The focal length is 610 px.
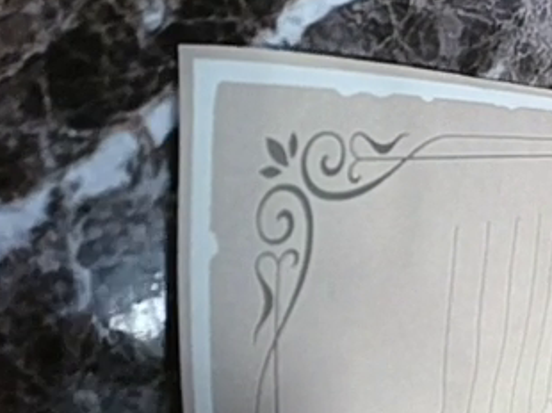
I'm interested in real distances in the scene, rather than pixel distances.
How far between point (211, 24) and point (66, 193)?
0.105 ft

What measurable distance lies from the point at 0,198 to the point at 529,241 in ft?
0.412

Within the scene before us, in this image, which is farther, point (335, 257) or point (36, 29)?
point (335, 257)

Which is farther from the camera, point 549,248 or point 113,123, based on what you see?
point 549,248

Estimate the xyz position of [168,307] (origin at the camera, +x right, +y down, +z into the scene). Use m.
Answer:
(-0.016, 0.015, 0.089)

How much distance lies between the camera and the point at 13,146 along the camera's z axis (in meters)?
0.072

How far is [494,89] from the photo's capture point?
0.424 ft

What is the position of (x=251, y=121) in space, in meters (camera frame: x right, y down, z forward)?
(-0.004, -0.013, 0.093)

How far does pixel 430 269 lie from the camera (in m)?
0.123

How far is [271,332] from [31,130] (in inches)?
2.01

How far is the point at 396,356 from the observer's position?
12.1cm

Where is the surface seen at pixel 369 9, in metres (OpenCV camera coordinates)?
(0.017, -0.035, 0.104)

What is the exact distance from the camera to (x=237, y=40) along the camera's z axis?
8.9 cm

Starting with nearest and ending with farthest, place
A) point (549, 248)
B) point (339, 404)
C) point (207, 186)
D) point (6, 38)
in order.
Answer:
point (6, 38)
point (207, 186)
point (339, 404)
point (549, 248)

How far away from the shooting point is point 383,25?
4.19 inches

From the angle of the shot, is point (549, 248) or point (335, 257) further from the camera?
point (549, 248)

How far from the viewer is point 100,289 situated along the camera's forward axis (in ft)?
0.269

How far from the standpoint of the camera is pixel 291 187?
3.88 inches

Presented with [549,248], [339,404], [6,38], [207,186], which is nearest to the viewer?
[6,38]

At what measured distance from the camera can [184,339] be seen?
0.091 meters

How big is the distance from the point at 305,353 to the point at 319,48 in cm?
5.2

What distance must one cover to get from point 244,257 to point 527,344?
0.101 metres

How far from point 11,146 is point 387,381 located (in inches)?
3.38
